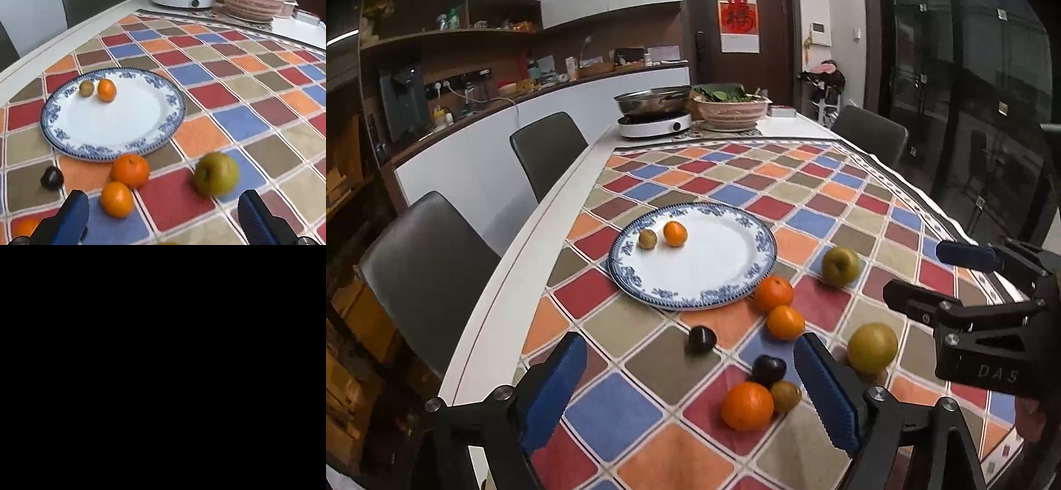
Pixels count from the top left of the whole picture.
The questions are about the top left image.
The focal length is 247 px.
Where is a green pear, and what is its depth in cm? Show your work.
Position in the image: (216, 173)
Edge pixels: (194, 169), (238, 182)
Size in the image = √((238 − 194)² + (182 − 169)²) = 46 px
Physical size ≈ 4.8 cm
Depth = focal length × physical size ÷ size in the image = 247 × 4.8 ÷ 46 = 25.8 cm
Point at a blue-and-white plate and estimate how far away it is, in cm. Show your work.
Position in the image: (171, 106)
Edge pixels: (40, 129), (184, 99)
Size in the image = √((184 − 40)² + (129 − 99)²) = 147 px
Physical size ≈ 21.5 cm
Depth = focal length × physical size ÷ size in the image = 247 × 21.5 ÷ 147 = 36.1 cm
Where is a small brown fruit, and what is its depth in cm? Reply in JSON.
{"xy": [87, 88], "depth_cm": 37.8}
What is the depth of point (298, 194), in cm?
26.1
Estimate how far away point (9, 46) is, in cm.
76.1
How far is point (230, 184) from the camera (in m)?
0.237
